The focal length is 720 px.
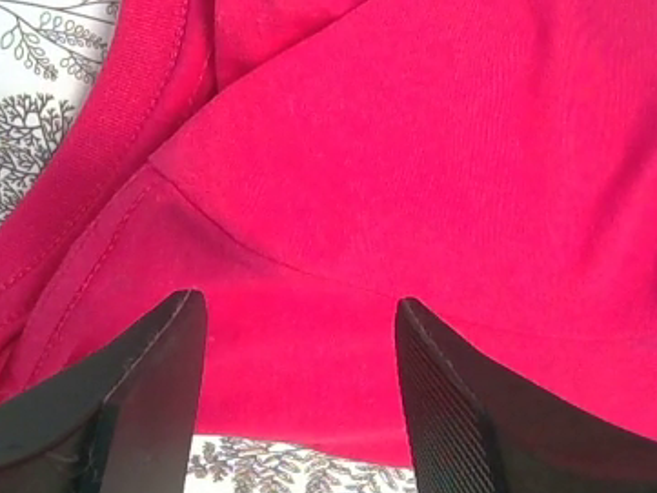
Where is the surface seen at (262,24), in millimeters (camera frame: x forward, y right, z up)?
(183, -17, 58)

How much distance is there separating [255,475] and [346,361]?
53 millimetres

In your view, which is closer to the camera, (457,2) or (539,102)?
(457,2)

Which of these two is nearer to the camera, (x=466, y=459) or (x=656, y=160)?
(x=466, y=459)

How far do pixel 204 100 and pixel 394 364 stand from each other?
104 mm

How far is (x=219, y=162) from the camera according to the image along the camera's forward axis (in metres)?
0.18

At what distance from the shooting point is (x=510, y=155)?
0.22 metres

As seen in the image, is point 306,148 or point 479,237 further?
point 479,237

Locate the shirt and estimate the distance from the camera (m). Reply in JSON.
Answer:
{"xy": [499, 146], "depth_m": 0.218}

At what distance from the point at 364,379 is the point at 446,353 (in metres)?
0.12

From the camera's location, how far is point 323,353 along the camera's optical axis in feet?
0.73

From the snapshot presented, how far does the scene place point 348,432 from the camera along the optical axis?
9.14 inches

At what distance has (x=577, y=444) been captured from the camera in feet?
0.24

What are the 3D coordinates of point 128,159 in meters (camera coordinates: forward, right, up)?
(0.188, -0.054, 0.023)

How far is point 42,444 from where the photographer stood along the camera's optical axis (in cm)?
7.1

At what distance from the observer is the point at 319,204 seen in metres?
0.20

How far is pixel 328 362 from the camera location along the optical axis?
224 mm

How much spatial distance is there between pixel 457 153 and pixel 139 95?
0.09m
